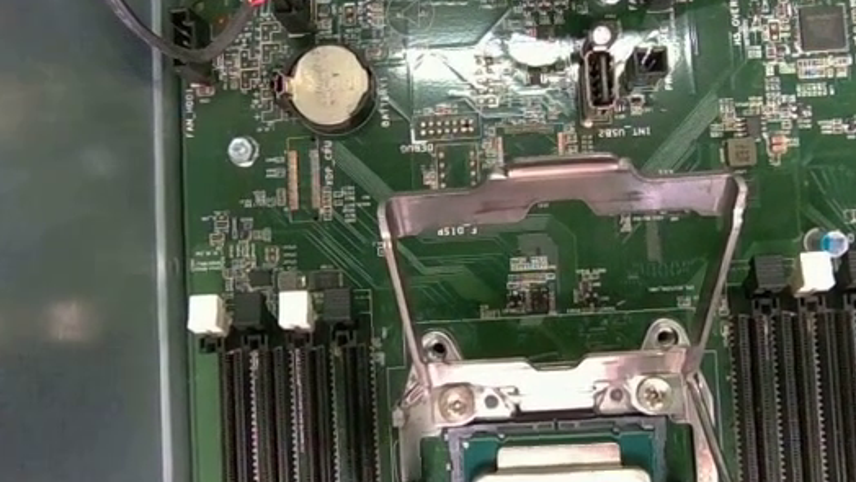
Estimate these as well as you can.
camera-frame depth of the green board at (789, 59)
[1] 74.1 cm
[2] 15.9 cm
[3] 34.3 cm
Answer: 2
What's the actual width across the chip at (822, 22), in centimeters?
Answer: 1.1 cm
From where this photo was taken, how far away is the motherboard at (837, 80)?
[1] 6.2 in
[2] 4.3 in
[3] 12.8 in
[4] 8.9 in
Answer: 1
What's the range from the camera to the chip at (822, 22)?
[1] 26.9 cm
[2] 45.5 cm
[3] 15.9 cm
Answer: 3
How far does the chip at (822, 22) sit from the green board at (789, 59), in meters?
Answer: 0.012 m
